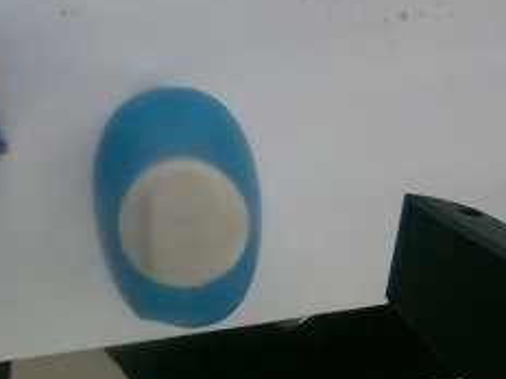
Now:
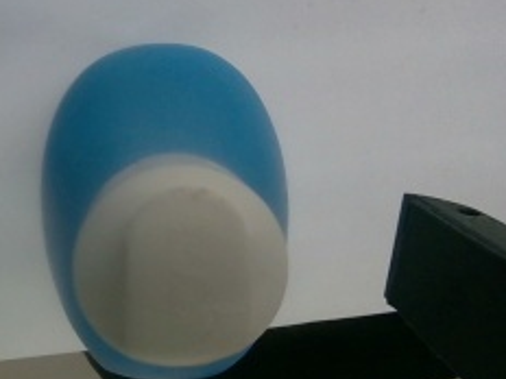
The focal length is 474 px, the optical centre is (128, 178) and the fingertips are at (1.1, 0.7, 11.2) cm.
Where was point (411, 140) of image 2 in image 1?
[392, 154]
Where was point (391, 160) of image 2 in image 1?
[376, 172]
